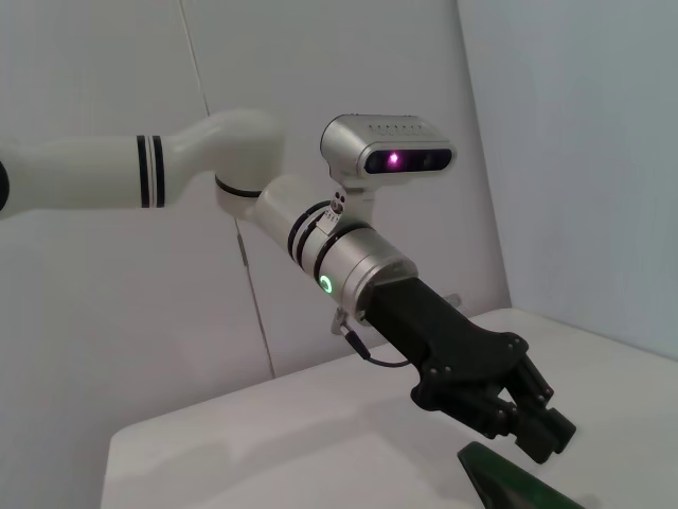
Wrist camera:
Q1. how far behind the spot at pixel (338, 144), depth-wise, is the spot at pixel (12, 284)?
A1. 0.327 metres

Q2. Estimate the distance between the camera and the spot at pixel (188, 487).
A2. 0.644 metres

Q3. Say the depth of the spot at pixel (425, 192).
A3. 0.968 metres

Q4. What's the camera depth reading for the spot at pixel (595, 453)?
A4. 0.560 metres

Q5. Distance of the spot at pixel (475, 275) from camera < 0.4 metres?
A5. no

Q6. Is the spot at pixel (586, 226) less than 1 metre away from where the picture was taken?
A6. yes

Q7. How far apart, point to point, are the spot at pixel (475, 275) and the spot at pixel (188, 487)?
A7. 0.556 metres

